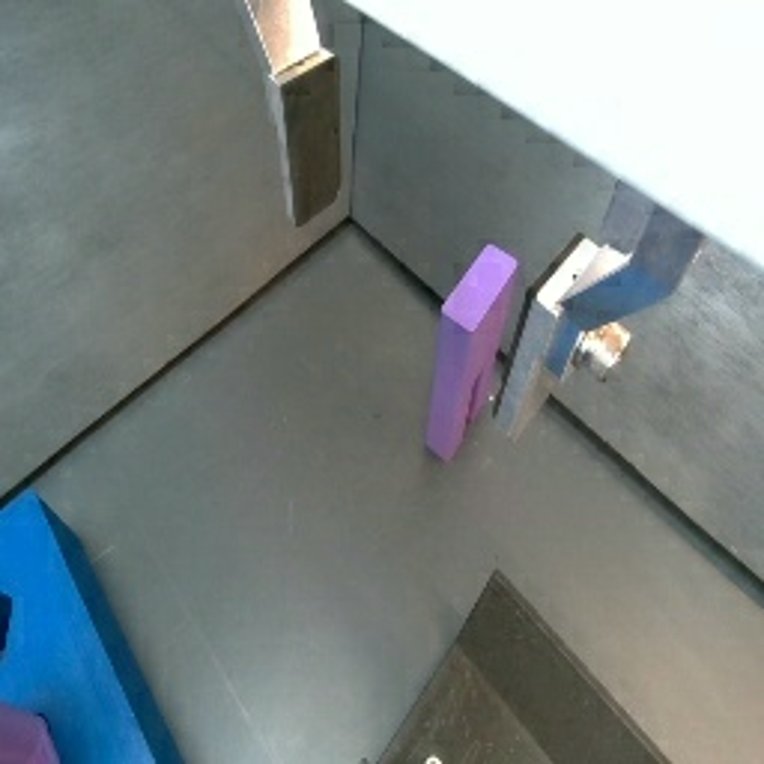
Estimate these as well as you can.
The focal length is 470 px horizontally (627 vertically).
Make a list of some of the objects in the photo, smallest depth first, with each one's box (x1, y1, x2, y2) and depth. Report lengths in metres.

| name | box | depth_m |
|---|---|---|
| blue block | [0, 492, 182, 764] | 0.216 |
| purple plastic part | [427, 245, 519, 460] | 0.244 |
| dark metal block | [382, 573, 666, 764] | 0.245 |

